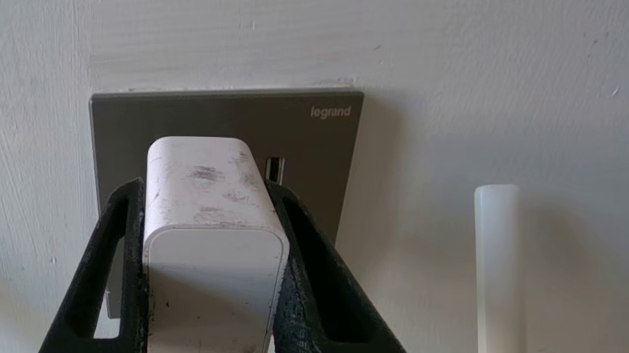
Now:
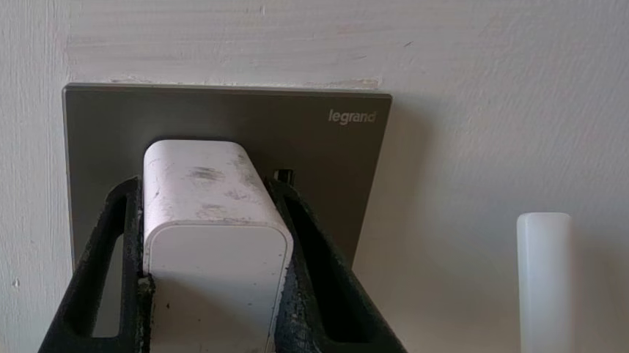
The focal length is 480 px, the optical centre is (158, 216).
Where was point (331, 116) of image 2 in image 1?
[313, 112]
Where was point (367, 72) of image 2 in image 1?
[343, 72]
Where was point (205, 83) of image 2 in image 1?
[206, 88]
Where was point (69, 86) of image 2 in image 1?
[94, 98]
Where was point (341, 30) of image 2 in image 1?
[320, 38]
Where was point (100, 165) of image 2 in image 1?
[122, 161]
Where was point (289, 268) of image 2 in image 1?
on the gripper
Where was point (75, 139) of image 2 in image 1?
[101, 140]
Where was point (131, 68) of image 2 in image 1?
[144, 78]
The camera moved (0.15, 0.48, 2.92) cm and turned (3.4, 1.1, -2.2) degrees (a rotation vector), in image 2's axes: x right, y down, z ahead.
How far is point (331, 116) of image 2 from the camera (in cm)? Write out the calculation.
Match in image 1: (313, 112)
Lens distortion: small
Corrected for the turn = (313, 112) rotated by (-3.4, -1.1, 2.2) degrees = (305, 148)
Shift in y = 148 - 116 = 32 px
Pixels from centre = 148 - 216 = -68 px
Depth = (focal length * move down - pixels from centre * move ahead) / shift = (480 * 0.48 - (-68) * 2.92) / 32 = (230.4 - (-198.56)) / 32 = 428.96 / 32 = 13.4 cm
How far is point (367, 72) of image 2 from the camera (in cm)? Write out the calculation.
Match in image 1: (343, 72)
Lens distortion: small
Corrected for the turn = (343, 72) rotated by (-3.4, -1.1, 2.2) degrees = (334, 110)
Shift in y = 110 - 72 = 38 px
Pixels from centre = 110 - 216 = -106 px
Depth = (focal length * move down - pixels from centre * move ahead) / shift = (480 * 0.48 - (-106) * 2.92) / 38 = (230.4 - (-309.52)) / 38 = 539.92 / 38 = 14.2 cm
